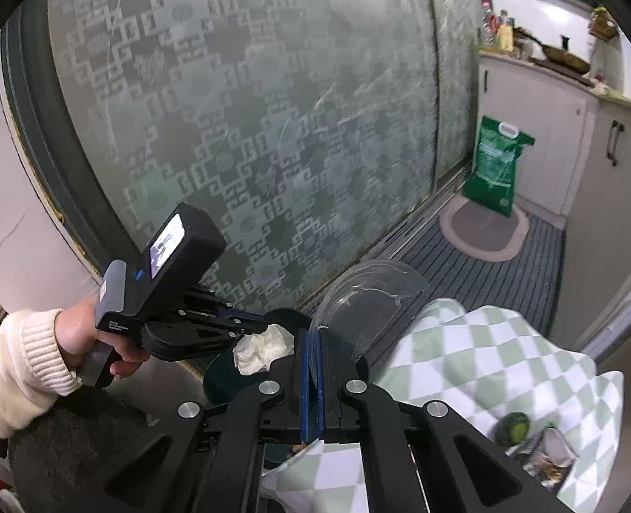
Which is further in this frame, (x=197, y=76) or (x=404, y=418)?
(x=197, y=76)

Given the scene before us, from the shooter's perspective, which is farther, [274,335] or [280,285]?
[280,285]

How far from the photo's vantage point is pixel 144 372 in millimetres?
336

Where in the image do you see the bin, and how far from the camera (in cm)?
[223,383], 41.6 cm

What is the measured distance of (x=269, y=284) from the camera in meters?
0.527

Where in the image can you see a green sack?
(498,165)

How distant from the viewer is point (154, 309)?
0.525ft

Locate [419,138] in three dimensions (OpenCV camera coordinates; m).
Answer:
(0.312, -0.359, 0.689)

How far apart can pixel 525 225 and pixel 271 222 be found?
1153 millimetres

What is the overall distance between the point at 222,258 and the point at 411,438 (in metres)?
0.406

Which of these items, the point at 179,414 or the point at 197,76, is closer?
the point at 179,414

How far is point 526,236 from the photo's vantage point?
2.850 ft

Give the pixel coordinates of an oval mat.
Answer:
(483,234)

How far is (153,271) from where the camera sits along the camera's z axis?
0.164 meters

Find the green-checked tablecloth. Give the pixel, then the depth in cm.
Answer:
(504,364), 16.9 cm

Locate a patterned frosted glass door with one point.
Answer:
[249,129]

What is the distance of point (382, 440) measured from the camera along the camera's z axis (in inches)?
2.05

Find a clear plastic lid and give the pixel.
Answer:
(372, 304)

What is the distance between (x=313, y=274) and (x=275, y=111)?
0.376m

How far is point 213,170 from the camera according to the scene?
0.339 metres

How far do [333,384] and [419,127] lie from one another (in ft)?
2.562

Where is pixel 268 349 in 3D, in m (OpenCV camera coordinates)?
(-0.052, 0.103, 0.276)

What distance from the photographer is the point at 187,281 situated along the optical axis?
0.169 m
